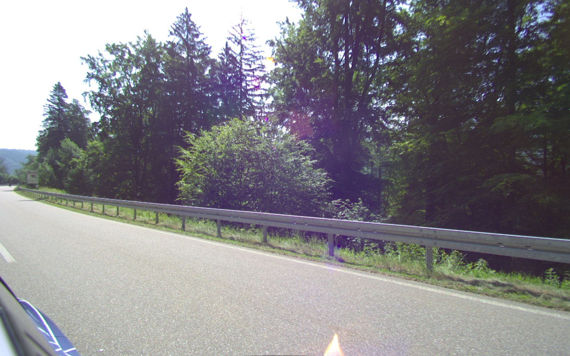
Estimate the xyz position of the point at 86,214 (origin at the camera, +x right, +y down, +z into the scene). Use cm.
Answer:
(-986, 187, 1503)

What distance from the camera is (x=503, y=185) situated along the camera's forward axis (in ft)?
32.2

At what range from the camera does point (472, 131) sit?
43.5 feet

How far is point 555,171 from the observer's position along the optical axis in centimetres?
1175

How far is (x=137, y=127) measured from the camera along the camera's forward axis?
4618 cm

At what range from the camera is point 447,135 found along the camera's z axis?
13.2 metres

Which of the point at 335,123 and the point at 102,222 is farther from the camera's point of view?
the point at 335,123

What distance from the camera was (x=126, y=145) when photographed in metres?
46.4

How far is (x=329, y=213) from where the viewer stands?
15.3 metres

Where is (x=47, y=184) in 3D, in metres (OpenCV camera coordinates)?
(-45.36, 1.42, 57.71)

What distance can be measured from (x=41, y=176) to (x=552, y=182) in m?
73.9

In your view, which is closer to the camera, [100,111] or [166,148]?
[166,148]

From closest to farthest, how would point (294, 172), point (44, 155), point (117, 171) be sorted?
point (294, 172), point (117, 171), point (44, 155)

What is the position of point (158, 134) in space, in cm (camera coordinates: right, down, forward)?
(-1711, -574, 4151)

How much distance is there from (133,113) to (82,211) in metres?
31.4

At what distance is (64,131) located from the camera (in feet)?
254

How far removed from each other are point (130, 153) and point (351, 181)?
3381cm

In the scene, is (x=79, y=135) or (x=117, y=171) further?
(x=79, y=135)

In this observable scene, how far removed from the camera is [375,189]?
86.1 feet

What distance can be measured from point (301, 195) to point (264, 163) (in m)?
3.83

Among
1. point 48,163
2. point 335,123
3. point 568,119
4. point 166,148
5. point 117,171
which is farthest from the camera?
point 48,163

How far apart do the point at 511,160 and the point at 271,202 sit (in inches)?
478

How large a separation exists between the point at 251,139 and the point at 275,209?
3929 mm
